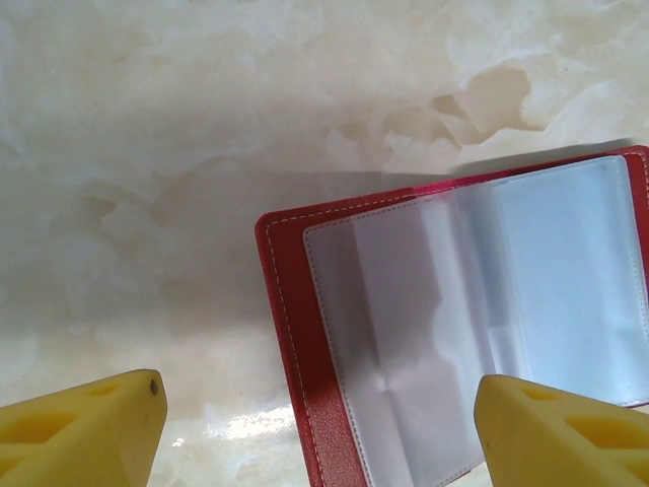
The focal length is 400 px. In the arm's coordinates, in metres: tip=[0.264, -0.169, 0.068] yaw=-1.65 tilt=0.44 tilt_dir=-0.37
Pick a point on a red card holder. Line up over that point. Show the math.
Red card holder: pixel (335, 459)
Spot straight below the gripper: (303, 341)
Gap right in the image: about 0.011 m
Gap up in the image: about -0.043 m
Image right, in the arm's axes = (cos(yaw), sin(yaw)) = (cos(-1.65), sin(-1.65)) = (-0.079, -0.997)
Image up, in the arm's axes = (-sin(yaw), cos(yaw)) = (0.997, -0.079)
Move = gap right * image right + gap up * image up = 0.011 * (-0.079, -0.997) + (-0.043) * (0.997, -0.079) = (-0.044, -0.008) m
Goal = tip + move = (0.264, -0.169) + (-0.044, -0.008) = (0.220, -0.177) m
Length of the move = sqrt((-0.044)^2 + (-0.008)^2) = 0.045 m
Lined up before the move (within 0.02 m)? 0.045 >= 0.02, so no
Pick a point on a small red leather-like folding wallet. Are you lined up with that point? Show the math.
Small red leather-like folding wallet: pixel (409, 293)
Spot straight below the gripper: (303, 341)
Gap right in the image: about 0.038 m
Gap up in the image: about 0.016 m
Image right, in the arm's axes = (cos(yaw), sin(yaw)) = (cos(-1.65), sin(-1.65)) = (-0.079, -0.997)
Image up, in the arm's axes = (-sin(yaw), cos(yaw)) = (0.997, -0.079)
Move = gap right * image right + gap up * image up = 0.038 * (-0.079, -0.997) + 0.016 * (0.997, -0.079) = (0.013, -0.039) m
Goal = tip + move = (0.264, -0.169) + (0.013, -0.039) = (0.277, -0.208) m
Length of the move = sqrt(0.013^2 + (-0.039)^2) = 0.041 m
Lined up (within 0.02 m)? 0.041 >= 0.02, so no
